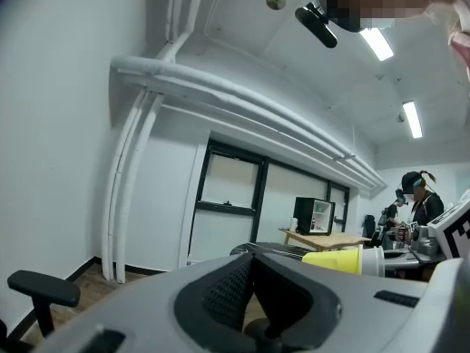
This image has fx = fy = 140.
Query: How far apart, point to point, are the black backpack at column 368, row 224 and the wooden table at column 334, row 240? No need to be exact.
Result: Close to 270 cm.
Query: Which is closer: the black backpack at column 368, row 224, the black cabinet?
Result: The black cabinet is in front.
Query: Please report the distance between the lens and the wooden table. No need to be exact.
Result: Estimated at 143 cm.
